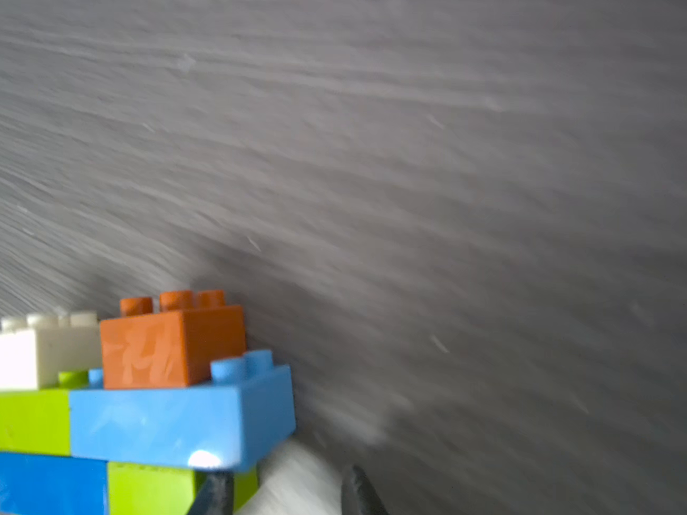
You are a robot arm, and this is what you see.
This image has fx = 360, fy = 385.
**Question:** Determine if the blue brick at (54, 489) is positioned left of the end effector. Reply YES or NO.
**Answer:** YES.

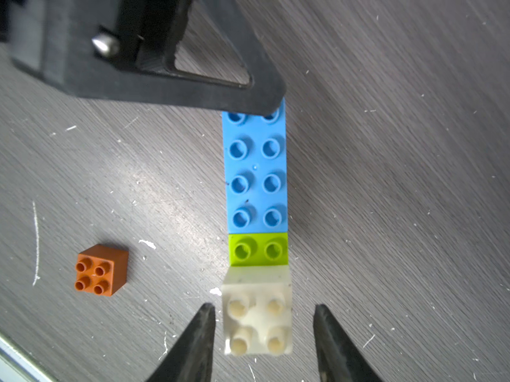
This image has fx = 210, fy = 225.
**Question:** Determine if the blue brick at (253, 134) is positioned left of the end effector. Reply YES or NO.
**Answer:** YES.

